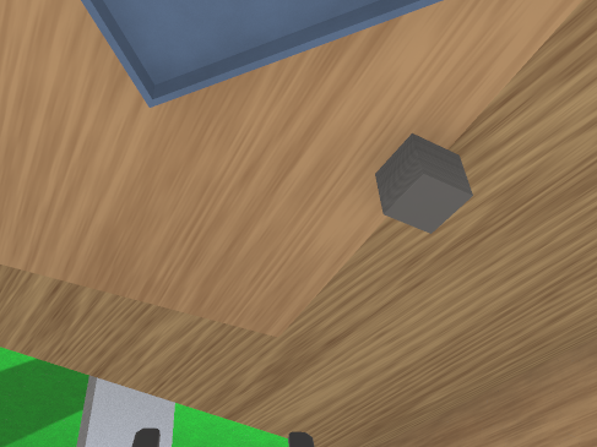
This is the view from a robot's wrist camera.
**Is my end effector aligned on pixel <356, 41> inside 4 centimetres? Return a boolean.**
false

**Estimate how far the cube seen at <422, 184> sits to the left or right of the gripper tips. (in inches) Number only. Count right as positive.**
4.7

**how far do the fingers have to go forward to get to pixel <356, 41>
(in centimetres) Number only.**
30.4

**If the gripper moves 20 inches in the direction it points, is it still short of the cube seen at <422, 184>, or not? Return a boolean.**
false

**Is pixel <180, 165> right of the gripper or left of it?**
left

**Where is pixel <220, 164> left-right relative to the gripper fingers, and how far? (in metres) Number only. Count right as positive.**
-0.017

